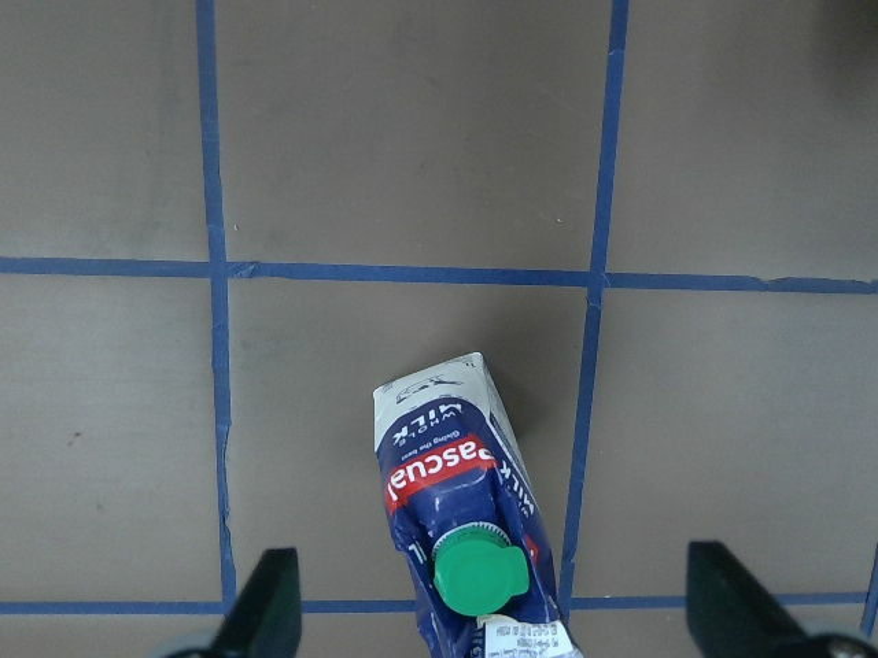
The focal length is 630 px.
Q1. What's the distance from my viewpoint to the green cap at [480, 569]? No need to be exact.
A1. Around 9 inches.

